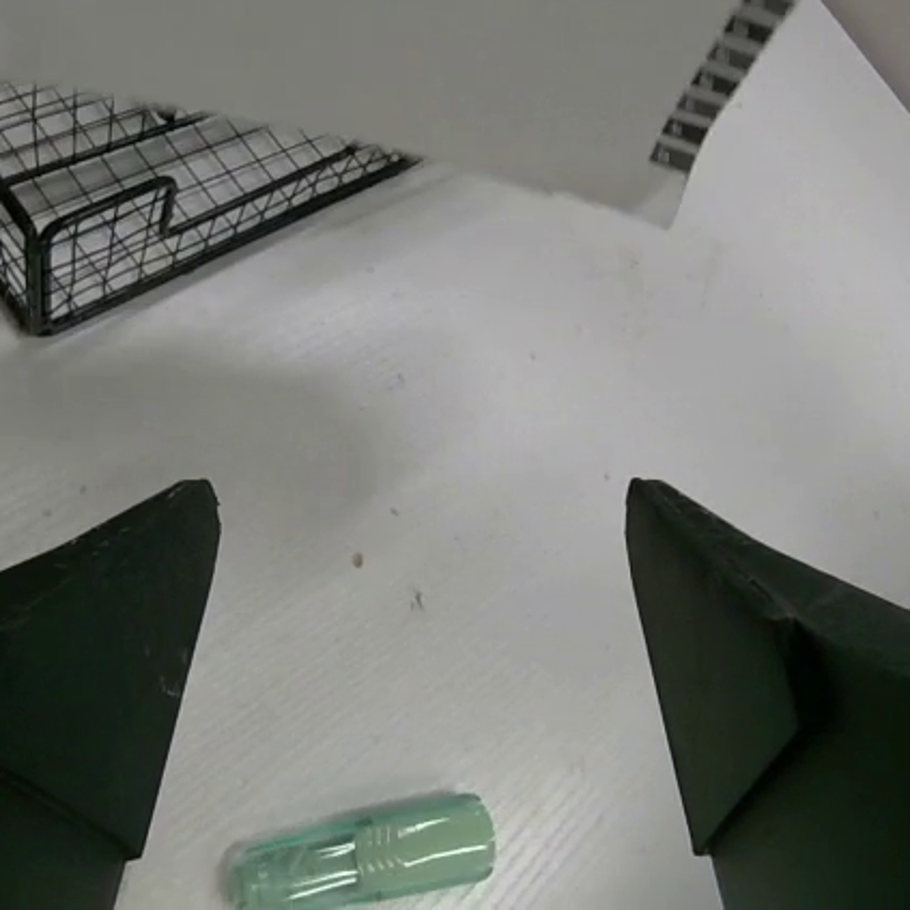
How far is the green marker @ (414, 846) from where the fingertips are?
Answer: 7 inches
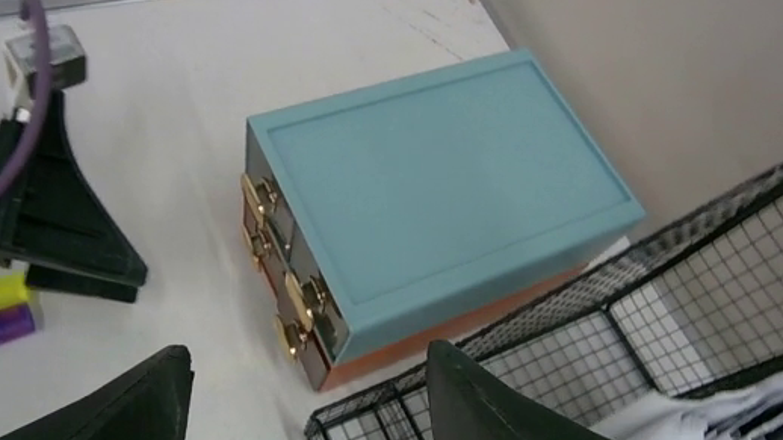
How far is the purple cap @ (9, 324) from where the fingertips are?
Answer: 15 inches
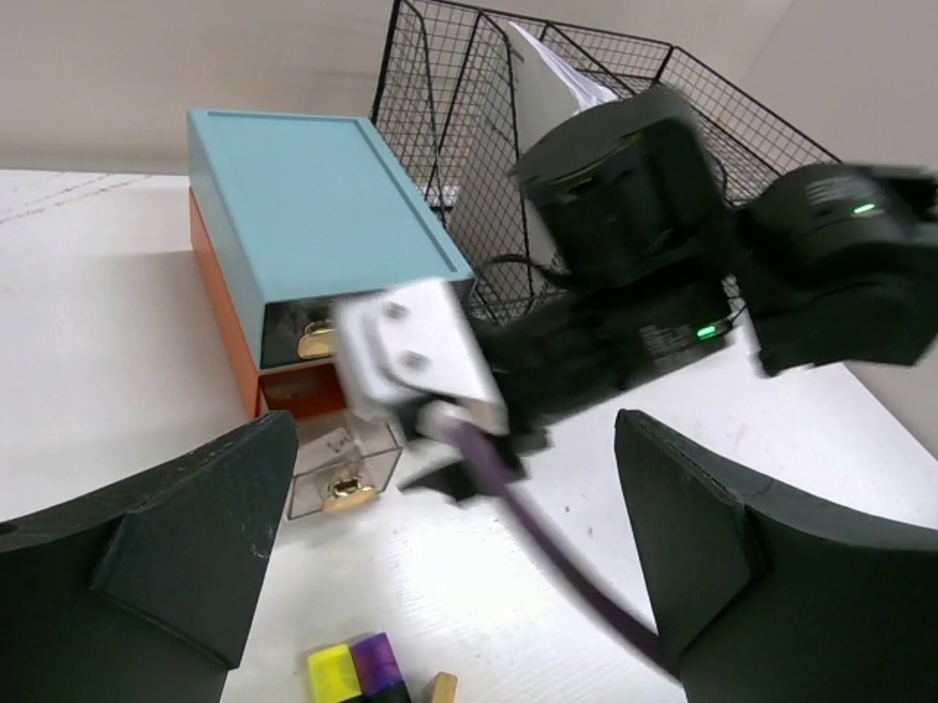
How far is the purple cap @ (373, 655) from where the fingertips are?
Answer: 11 inches
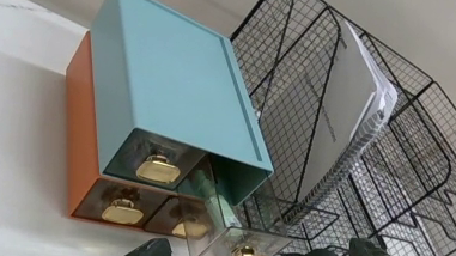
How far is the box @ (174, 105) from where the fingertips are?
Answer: 13 inches
